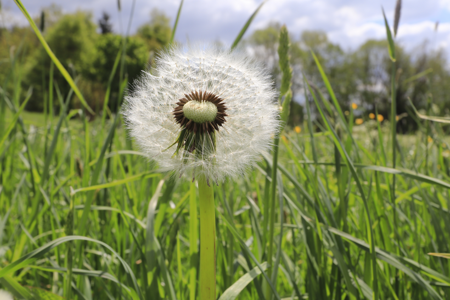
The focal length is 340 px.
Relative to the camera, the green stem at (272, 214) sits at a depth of 12.7 cm.
